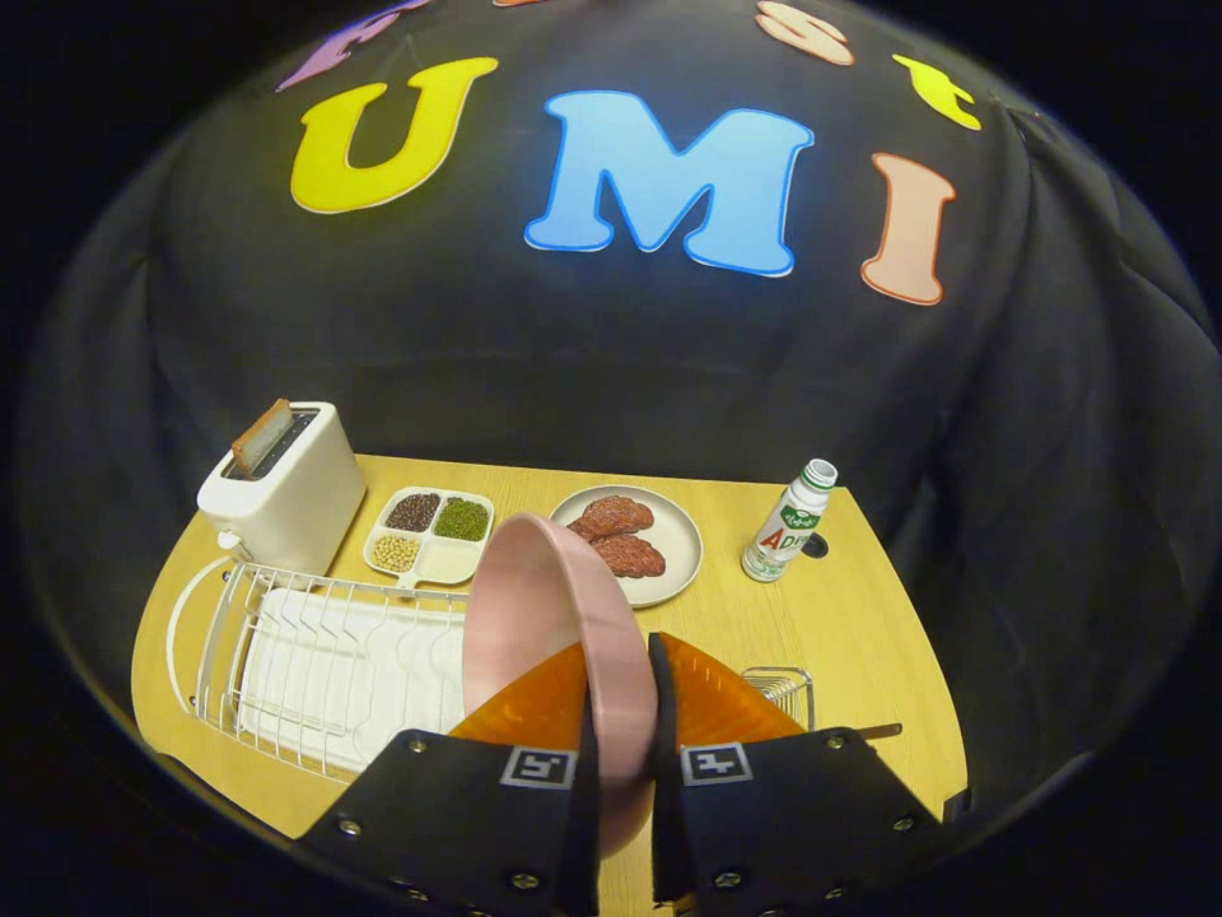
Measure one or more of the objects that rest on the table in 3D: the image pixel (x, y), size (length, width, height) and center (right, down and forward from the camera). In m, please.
- white divided plate: [674, 534]; [0.186, 0.138, 0.025]; [0.035, 0.114, 0.514] m

